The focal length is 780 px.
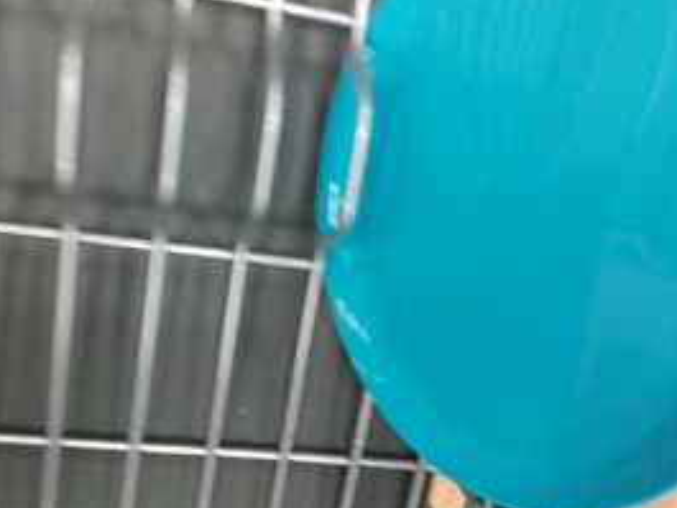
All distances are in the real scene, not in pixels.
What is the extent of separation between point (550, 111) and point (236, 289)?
0.452 feet

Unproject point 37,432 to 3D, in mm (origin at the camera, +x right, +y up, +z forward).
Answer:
(-121, -72, 313)

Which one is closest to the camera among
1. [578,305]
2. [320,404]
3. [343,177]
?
[578,305]

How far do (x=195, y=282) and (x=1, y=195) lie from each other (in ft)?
0.256

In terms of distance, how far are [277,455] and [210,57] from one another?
16.5 cm

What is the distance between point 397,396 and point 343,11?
14.4 centimetres

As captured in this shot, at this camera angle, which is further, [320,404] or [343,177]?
[320,404]

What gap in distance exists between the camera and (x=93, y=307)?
306 mm

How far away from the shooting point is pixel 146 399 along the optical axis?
0.317 meters

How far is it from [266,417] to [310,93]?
0.136 m

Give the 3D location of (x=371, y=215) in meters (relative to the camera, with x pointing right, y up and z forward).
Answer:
(0.012, 0.014, 0.286)

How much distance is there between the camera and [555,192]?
0.787 feet

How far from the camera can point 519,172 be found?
9.80 inches

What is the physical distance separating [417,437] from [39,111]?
0.178m

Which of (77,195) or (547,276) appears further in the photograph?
(77,195)

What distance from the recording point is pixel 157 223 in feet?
0.993

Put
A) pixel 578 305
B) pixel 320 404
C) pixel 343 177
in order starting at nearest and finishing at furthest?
pixel 578 305 < pixel 343 177 < pixel 320 404

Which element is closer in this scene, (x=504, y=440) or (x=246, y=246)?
(x=504, y=440)

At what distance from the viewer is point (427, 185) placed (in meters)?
0.272

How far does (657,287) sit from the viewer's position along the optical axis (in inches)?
8.47

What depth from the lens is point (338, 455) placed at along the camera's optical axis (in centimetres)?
33.8

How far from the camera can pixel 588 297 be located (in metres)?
0.231

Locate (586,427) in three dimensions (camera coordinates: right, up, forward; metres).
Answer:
(0.071, -0.050, 0.228)
